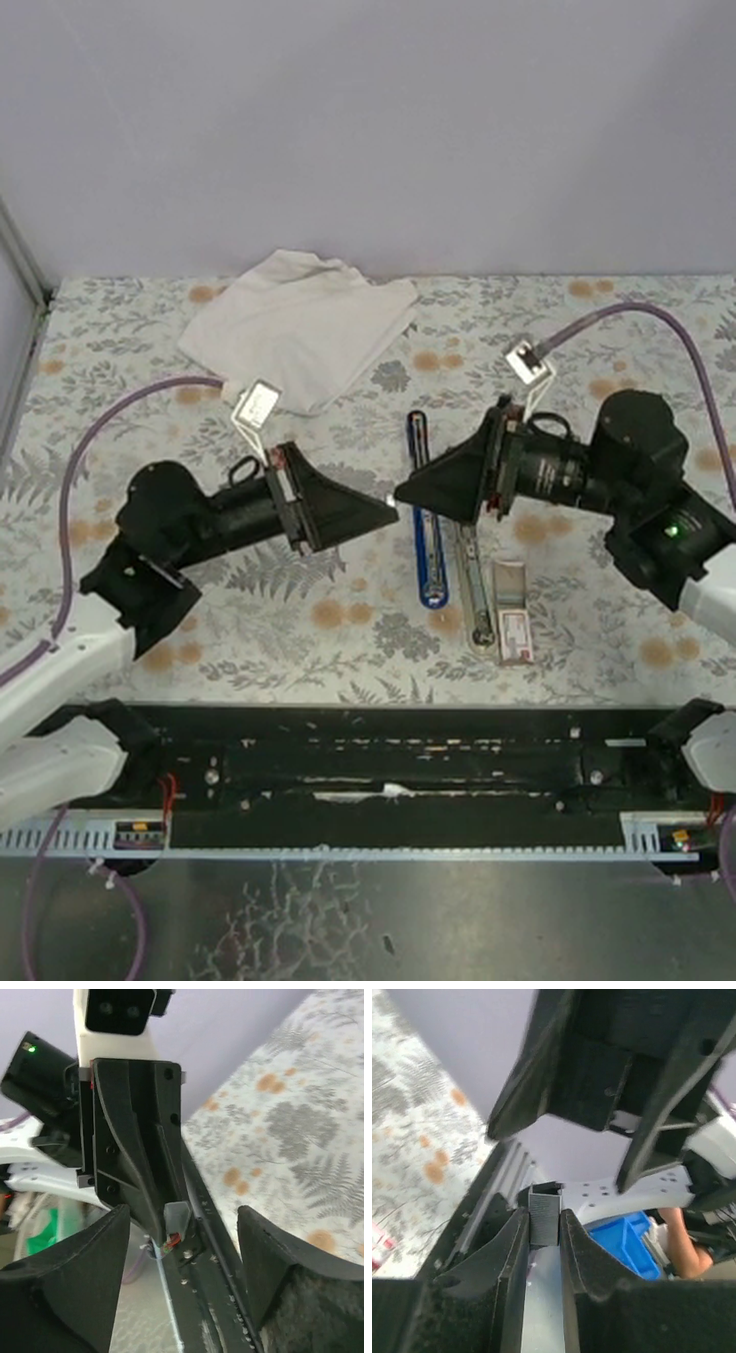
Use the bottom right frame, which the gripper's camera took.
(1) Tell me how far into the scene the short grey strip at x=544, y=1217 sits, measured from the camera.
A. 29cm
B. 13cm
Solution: B.
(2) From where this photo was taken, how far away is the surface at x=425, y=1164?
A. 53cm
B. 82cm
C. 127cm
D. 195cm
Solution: A.
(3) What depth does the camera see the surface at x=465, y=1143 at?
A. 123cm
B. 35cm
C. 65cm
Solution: C.
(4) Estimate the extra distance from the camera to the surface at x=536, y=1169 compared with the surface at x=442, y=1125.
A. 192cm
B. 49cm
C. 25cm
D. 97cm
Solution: C.
